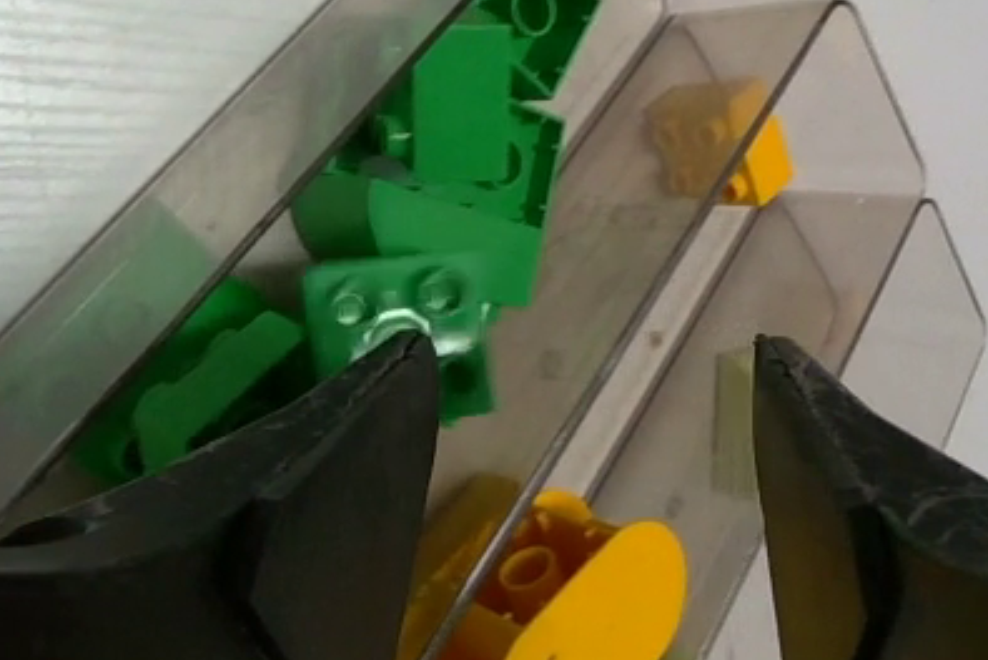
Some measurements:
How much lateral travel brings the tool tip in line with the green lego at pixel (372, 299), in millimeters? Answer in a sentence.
Measured left/right from the fingertips, the green lego at pixel (372, 299) sits 42 mm to the left.

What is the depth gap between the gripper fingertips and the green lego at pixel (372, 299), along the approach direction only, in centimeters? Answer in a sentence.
The approach depth from the fingertips to the green lego at pixel (372, 299) is about 2.5 cm.

